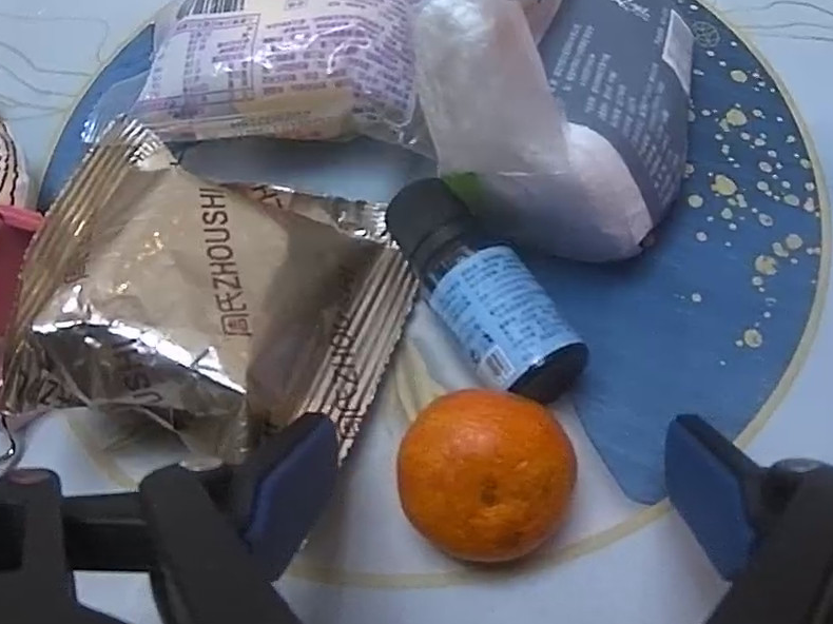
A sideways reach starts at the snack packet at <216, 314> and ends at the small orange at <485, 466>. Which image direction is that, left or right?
Right.
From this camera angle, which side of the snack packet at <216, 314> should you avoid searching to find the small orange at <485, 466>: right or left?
Left.
